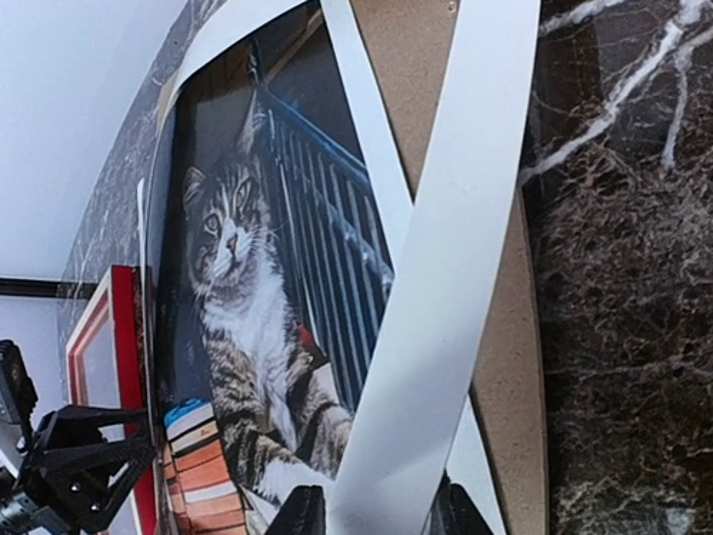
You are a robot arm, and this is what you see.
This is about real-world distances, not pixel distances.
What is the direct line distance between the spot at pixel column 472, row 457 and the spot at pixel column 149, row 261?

roughly 30 cm

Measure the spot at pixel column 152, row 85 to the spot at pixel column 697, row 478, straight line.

Looks like 49 cm.

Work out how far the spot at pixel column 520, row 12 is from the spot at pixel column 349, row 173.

Roughly 8 cm in a straight line.

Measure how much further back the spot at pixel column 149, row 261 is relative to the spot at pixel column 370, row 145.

by 18 cm

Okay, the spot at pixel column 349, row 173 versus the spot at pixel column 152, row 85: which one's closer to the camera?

The spot at pixel column 349, row 173, by the look of it.

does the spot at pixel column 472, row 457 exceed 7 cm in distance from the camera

Yes

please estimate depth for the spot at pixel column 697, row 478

About 9 cm.

